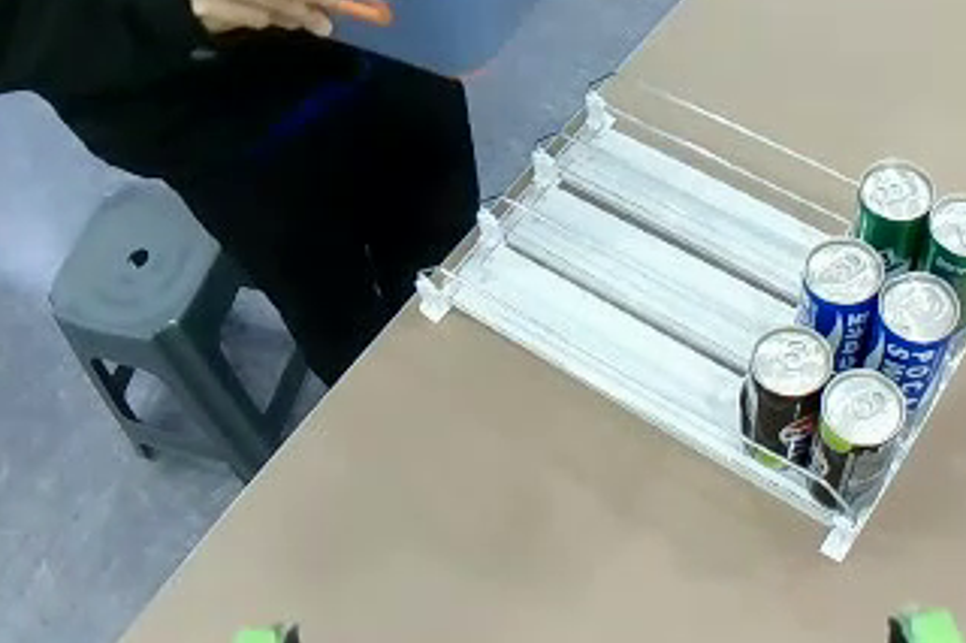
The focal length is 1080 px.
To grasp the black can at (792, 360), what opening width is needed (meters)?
0.049
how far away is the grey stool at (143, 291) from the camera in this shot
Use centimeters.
147.9
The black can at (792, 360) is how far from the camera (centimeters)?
66.3
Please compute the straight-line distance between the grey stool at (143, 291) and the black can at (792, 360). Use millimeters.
1130
